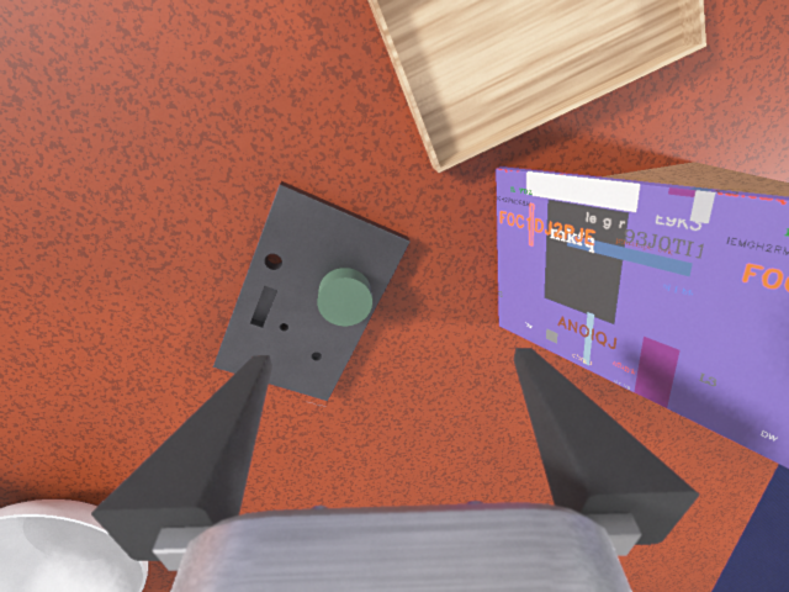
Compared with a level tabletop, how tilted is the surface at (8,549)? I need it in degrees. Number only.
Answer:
35
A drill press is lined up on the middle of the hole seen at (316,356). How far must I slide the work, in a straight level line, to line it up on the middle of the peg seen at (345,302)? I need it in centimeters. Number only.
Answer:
5.5
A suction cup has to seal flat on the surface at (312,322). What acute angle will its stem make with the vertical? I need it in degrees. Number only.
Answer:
0
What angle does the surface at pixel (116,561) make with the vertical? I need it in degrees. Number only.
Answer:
58
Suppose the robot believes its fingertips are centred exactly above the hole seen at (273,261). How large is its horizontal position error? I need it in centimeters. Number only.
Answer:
6.4
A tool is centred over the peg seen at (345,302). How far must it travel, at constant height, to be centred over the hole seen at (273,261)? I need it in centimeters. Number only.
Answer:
4.9
